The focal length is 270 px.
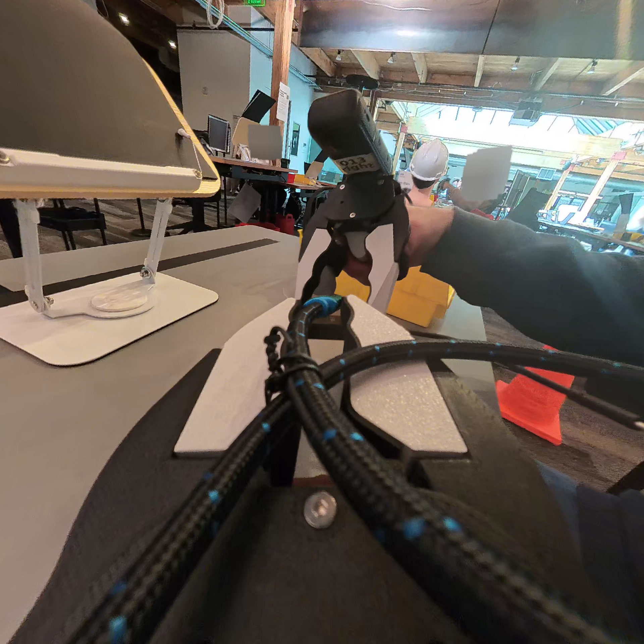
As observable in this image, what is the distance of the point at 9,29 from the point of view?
25.6cm

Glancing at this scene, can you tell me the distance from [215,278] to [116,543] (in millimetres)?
504

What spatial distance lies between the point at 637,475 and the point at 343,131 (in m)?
0.793

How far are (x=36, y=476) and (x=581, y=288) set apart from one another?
0.490 metres

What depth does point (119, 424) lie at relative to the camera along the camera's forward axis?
222 millimetres

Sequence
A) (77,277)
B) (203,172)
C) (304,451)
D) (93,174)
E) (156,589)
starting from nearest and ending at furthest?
(156,589), (304,451), (93,174), (203,172), (77,277)

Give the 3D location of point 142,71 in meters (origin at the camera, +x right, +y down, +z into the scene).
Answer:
(-0.250, -0.348, 0.377)

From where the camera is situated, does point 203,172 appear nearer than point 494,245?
No

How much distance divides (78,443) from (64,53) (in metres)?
0.402

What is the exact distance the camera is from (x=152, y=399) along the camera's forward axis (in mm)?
249

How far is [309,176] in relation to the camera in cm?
367.5

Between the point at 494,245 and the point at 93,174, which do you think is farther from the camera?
the point at 494,245

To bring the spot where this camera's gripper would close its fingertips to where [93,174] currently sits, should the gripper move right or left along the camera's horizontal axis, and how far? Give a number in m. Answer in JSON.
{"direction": "left", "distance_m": 0.211}

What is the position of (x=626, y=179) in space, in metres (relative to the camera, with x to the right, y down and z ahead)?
(5.325, -2.488, 4.722)

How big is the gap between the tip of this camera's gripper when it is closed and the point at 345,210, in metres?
0.158

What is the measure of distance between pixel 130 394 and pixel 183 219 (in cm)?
424.1

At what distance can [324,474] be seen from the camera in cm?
21.2

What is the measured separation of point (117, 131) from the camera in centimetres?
30.2

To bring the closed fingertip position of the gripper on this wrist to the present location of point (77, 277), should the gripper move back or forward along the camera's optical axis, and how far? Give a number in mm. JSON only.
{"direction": "forward", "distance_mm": 284}

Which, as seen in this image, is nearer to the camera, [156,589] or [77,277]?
[156,589]

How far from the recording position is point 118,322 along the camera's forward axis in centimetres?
33.7

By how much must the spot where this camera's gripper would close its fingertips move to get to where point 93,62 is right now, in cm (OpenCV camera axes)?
(-26.7, -29.2, 17.2)

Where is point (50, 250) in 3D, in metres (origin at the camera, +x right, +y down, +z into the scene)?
(-2.198, -0.583, 2.190)

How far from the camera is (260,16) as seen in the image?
4.689 metres

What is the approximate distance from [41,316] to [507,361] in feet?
1.508

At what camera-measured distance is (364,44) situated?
140.24 inches

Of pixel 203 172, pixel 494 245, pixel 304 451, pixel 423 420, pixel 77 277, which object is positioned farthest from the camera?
pixel 77 277
